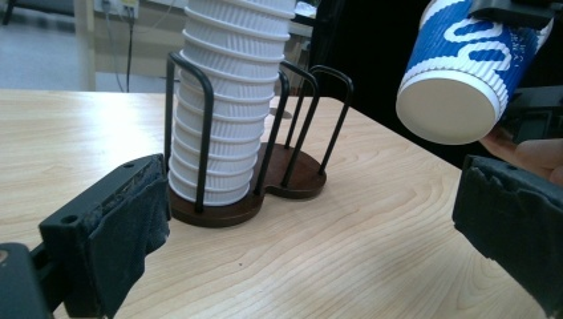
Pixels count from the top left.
| the point at (363, 200) camera depth | 35.7cm |
| deeper object, the point at (347, 158) vs the point at (213, 242) | The point at (347, 158) |
| the point at (129, 294) z distance from camera | 18.1cm |
| estimated 3D distance, the point at (302, 53) to the point at (213, 242) | 190.2cm |
| measured depth of the point at (356, 168) | 43.0cm |
| the point at (302, 53) observed depth | 195.6cm |
| depth to the point at (154, 152) | 32.5cm |
